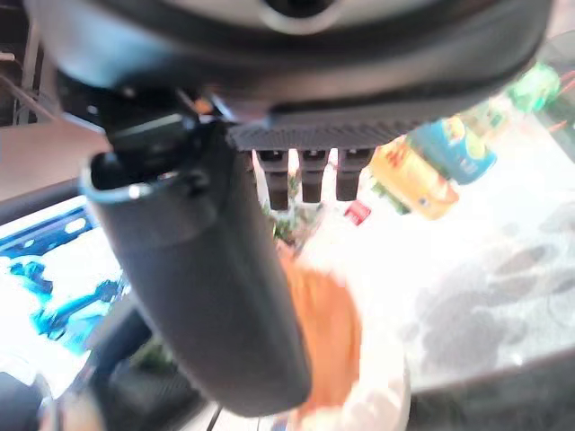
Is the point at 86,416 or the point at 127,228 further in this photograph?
the point at 86,416

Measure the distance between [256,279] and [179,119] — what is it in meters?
0.040

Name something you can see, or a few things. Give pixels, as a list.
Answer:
- pineapple (327, 332)

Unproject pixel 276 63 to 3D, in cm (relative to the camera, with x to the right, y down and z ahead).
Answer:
(-0.1, -2.4, 4.1)

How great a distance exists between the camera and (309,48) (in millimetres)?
39

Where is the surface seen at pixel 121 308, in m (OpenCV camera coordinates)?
(-0.125, 0.065, 0.206)

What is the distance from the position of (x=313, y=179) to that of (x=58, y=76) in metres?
0.125

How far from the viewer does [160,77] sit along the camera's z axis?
43 mm

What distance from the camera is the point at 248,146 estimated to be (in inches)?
2.78

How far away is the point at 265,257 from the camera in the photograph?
71 mm

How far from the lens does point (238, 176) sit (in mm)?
62

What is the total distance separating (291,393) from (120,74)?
108 mm

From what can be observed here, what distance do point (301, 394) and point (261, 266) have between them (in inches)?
2.58

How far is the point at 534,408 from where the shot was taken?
7.55 inches

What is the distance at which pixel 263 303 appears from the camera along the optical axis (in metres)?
0.073

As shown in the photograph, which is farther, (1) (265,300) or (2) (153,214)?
(1) (265,300)

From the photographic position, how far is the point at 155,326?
70 millimetres

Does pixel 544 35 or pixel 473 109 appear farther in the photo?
pixel 473 109
